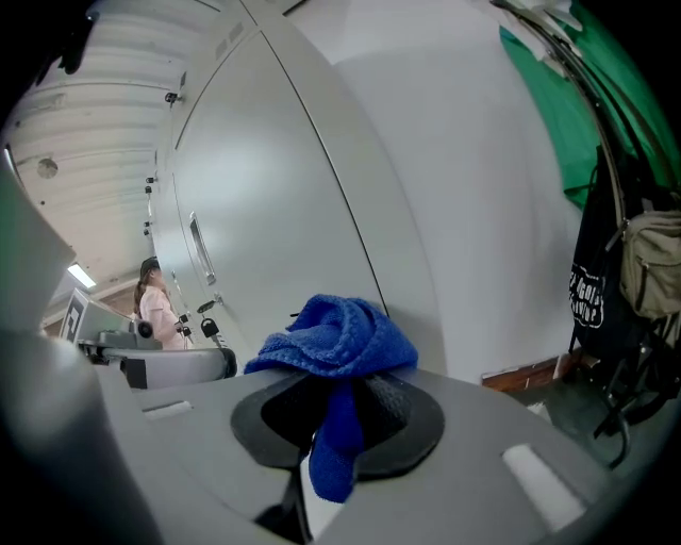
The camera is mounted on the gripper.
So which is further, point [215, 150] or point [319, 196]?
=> point [215, 150]
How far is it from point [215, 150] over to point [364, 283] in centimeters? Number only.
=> 20.0
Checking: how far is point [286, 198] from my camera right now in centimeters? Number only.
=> 9.7
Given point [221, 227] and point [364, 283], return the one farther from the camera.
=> point [221, 227]
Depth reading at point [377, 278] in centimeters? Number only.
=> 8.9
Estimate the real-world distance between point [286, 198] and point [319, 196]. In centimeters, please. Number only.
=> 2.6
